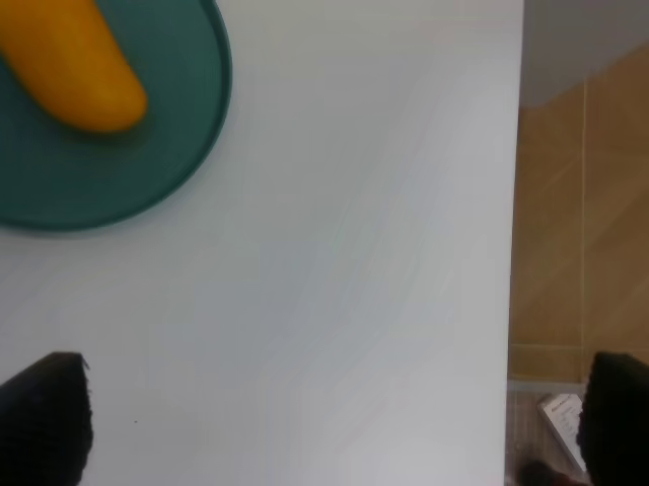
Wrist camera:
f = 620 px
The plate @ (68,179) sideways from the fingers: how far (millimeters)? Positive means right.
-167
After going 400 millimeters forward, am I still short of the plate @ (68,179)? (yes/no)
No
